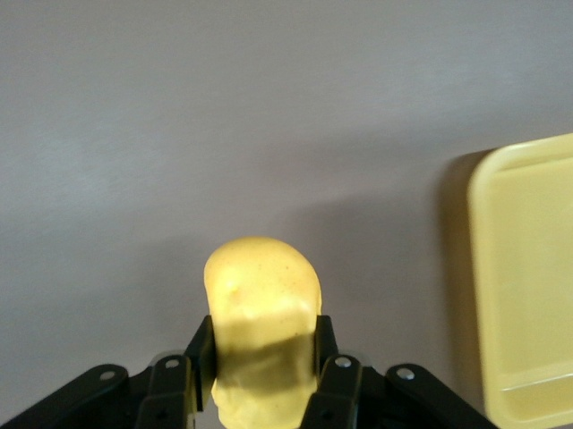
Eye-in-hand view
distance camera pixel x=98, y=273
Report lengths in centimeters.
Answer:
Looks like 27.5cm.
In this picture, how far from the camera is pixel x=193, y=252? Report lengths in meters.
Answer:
0.278m or so.
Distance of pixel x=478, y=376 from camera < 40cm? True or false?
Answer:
true
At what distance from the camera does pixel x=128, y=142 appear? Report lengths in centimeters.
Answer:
Roughly 26.2cm from the viewpoint.
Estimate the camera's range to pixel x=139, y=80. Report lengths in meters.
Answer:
0.255m or so.
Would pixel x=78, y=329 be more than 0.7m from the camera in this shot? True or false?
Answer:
false
